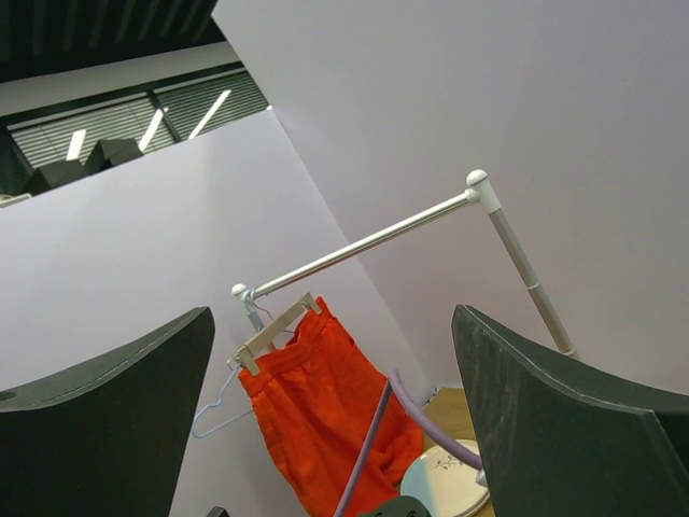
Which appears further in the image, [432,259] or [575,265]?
[432,259]

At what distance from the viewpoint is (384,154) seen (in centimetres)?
98.1

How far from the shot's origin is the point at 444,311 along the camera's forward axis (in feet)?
3.624

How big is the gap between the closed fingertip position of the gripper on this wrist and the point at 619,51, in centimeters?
67.3

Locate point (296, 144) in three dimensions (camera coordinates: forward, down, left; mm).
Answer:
(1179, -323, 142)

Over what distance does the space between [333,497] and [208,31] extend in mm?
3394

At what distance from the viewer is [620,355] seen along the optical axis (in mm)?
822

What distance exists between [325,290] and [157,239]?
1.426 ft

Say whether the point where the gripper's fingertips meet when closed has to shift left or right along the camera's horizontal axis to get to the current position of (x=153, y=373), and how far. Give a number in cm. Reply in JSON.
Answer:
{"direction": "left", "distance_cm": 4.2}

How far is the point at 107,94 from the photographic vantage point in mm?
2950

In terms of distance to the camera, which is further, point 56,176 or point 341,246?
point 56,176

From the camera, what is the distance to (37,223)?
80.0cm

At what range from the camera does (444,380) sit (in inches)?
48.61

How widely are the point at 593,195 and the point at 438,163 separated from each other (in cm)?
30.4

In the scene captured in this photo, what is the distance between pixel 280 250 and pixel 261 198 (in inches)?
5.62

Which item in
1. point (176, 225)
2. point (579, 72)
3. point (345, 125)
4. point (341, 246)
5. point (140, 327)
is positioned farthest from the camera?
point (341, 246)

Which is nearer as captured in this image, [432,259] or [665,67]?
[665,67]

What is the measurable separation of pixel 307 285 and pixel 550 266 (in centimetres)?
57.8

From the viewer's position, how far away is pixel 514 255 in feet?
2.061

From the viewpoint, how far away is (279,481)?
955 mm

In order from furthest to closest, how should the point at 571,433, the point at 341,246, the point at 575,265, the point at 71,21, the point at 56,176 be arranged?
the point at 71,21, the point at 56,176, the point at 341,246, the point at 575,265, the point at 571,433

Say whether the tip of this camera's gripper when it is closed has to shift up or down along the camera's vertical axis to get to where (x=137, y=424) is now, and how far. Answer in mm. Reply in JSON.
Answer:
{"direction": "down", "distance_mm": 18}

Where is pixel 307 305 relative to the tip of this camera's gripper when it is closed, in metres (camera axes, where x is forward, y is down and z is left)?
(0.792, 0.079, 0.083)

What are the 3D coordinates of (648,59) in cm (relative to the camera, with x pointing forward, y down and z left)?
(57.8, -27.8, -41.7)

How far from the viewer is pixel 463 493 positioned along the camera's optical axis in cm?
82.4

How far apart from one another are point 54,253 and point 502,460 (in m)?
0.927

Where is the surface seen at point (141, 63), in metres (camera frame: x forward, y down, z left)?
(3.104, -1.467, 1.528)
